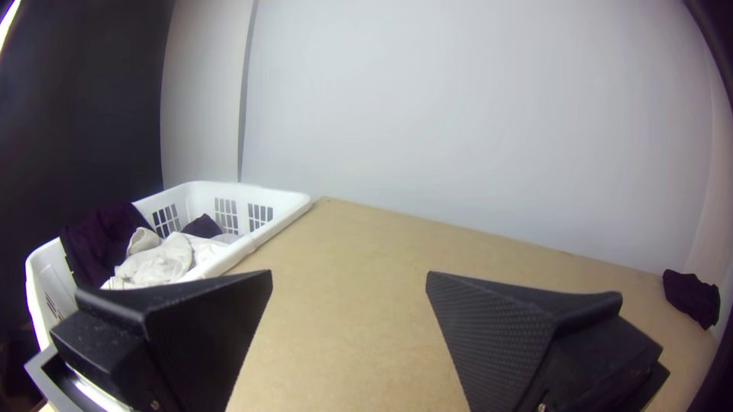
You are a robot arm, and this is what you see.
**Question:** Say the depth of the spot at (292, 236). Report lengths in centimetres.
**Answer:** 42.0 cm

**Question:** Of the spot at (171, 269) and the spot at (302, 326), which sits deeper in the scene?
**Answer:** The spot at (171, 269)

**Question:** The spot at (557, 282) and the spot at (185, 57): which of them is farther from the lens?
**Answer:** The spot at (185, 57)

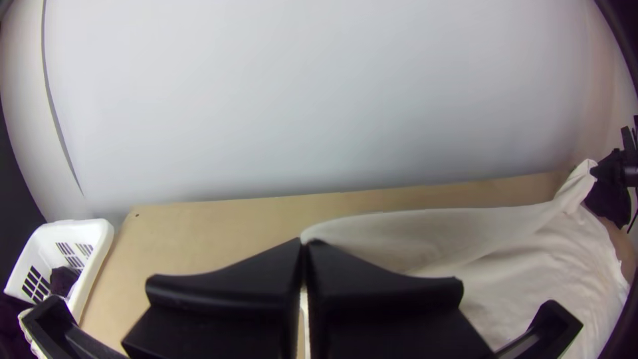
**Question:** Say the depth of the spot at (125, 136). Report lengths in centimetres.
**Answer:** 36.0 cm

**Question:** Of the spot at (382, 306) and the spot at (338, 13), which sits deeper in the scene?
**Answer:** The spot at (338, 13)

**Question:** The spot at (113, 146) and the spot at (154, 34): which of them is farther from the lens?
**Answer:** The spot at (113, 146)

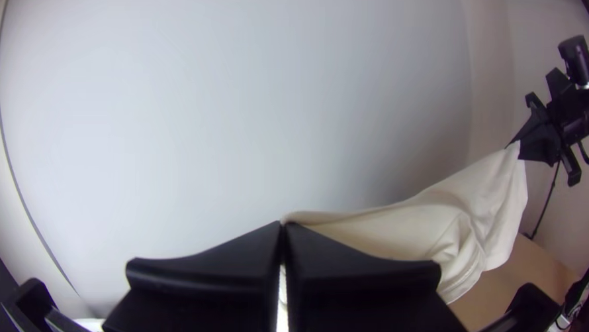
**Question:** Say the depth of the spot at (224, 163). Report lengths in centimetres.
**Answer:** 51.8 cm

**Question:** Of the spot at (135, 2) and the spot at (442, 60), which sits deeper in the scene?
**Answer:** The spot at (442, 60)

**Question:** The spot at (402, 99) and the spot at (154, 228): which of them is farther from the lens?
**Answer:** The spot at (402, 99)

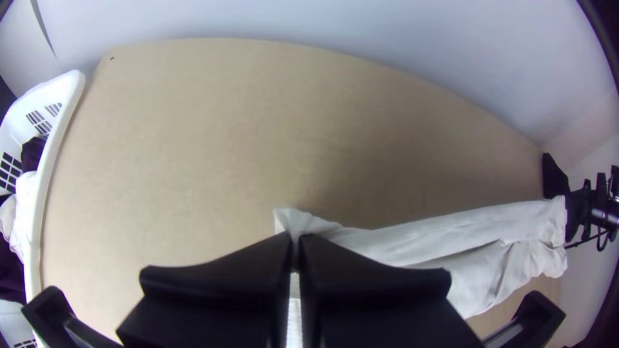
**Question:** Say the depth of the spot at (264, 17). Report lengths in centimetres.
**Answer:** 28.9 cm

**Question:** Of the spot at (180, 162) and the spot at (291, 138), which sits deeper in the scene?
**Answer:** The spot at (291, 138)

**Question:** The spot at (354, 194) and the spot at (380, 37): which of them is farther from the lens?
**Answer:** The spot at (380, 37)

